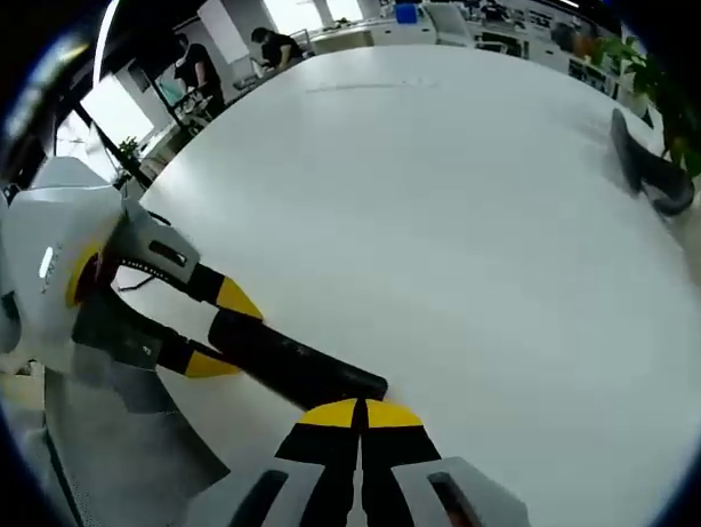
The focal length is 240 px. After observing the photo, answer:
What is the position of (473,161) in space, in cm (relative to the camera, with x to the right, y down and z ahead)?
(12.4, -10.7, 20.9)

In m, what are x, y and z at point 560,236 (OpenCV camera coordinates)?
(0.175, -0.028, 0.145)

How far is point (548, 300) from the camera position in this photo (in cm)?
12.7

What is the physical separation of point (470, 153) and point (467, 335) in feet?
0.624

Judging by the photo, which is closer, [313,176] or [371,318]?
[371,318]

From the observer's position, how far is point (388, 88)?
35.5 cm

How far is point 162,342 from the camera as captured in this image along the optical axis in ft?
0.361

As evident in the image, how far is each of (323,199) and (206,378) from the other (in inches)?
7.98

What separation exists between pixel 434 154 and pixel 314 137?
0.174m

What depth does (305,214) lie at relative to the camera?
22.8 centimetres

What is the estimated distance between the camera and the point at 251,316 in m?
0.166

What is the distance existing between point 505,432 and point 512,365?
44 millimetres

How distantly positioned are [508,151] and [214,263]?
35.0 centimetres

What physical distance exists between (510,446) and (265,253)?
9.85 inches

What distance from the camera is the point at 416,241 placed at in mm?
179

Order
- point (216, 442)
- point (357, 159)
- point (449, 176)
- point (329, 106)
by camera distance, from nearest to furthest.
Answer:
point (216, 442)
point (449, 176)
point (357, 159)
point (329, 106)

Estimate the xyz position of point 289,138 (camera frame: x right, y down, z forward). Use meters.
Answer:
(-0.095, -0.194, 0.330)

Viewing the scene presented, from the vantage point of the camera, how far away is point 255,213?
0.255 metres

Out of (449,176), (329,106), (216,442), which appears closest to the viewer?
(216,442)

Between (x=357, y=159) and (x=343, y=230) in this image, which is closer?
(x=343, y=230)

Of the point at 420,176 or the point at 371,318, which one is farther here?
the point at 420,176

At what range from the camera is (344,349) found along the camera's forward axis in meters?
0.154

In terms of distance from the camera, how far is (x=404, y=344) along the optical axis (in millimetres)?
144
